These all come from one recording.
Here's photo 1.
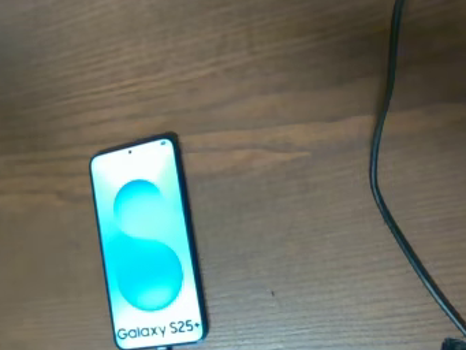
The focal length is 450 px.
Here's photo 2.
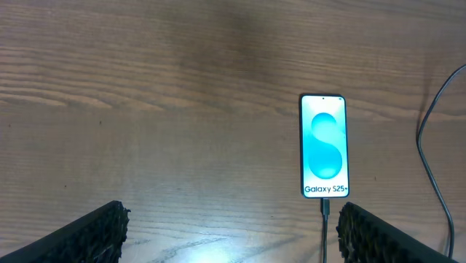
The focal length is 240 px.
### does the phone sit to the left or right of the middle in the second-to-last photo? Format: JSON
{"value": "left"}

